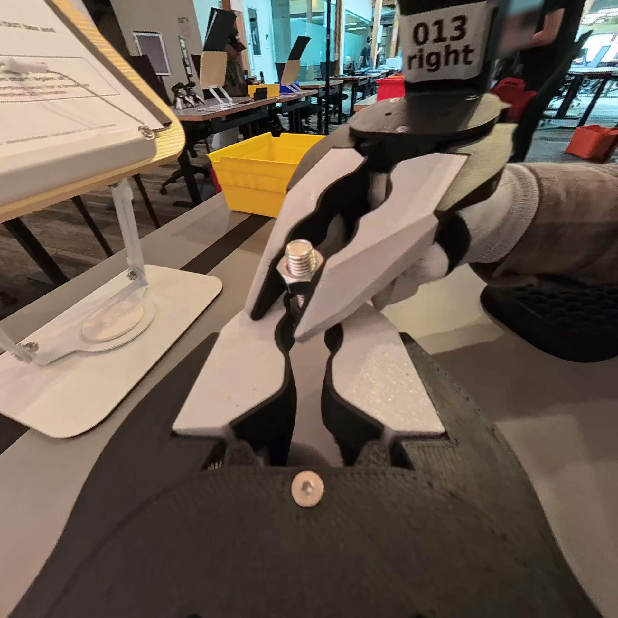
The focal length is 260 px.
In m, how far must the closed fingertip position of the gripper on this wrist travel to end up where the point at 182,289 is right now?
0.267

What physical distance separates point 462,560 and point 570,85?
694.9 cm

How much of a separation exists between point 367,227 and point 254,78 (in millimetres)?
3940

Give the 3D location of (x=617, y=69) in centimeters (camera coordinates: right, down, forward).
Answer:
(416.8, -323.3, 350.3)

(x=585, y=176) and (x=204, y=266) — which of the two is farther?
(x=204, y=266)

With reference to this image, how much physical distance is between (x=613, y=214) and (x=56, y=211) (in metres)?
3.677

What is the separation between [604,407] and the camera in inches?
8.50

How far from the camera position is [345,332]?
9.4cm

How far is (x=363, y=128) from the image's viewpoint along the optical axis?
0.442 ft

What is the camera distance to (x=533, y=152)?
3.390 metres

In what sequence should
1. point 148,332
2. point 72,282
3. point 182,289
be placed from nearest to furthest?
point 148,332 → point 182,289 → point 72,282

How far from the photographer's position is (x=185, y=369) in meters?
0.079

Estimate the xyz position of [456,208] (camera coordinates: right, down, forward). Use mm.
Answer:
(54, -37, 94)

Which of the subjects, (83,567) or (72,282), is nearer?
(83,567)

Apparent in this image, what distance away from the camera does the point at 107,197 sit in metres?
2.784

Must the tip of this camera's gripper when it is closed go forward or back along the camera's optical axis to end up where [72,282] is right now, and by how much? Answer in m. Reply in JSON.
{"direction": "forward", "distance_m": 0.233}

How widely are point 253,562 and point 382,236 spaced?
88 millimetres

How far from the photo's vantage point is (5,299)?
1.470m

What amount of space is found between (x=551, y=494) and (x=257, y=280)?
0.790 feet

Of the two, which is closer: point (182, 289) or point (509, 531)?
point (509, 531)

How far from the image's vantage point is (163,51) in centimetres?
260.5

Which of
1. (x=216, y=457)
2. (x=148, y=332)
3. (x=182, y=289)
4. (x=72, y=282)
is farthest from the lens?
(x=72, y=282)

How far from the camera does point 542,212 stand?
0.619ft

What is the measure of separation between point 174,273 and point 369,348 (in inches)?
14.47

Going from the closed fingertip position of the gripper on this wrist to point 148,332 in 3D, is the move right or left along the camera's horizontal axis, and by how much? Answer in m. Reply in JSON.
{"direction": "left", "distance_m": 0.181}

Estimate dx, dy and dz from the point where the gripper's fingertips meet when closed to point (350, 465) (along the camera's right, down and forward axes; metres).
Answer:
(0.031, 0.126, 0.049)

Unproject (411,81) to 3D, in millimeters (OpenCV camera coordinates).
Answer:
(57, -128, 145)
